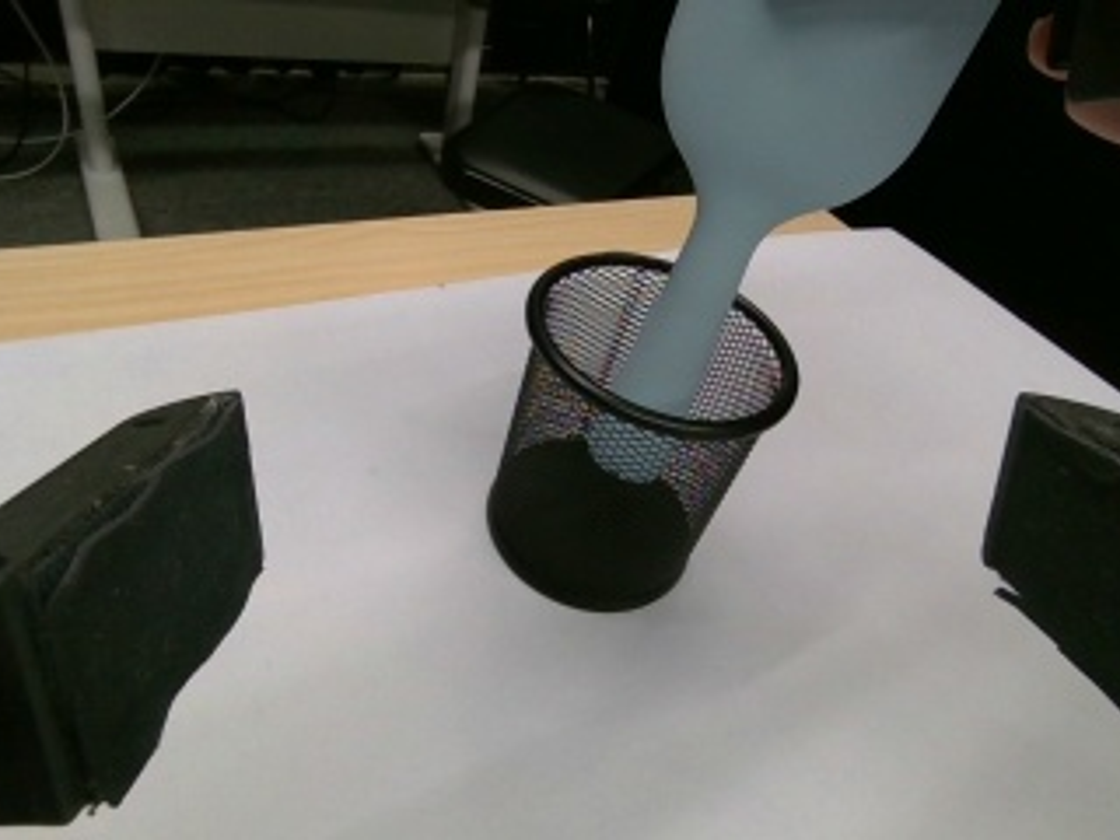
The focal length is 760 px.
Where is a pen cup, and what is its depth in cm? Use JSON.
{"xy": [617, 470], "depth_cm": 23.1}
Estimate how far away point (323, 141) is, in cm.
179.8
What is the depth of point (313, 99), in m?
1.937
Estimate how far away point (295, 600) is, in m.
0.253
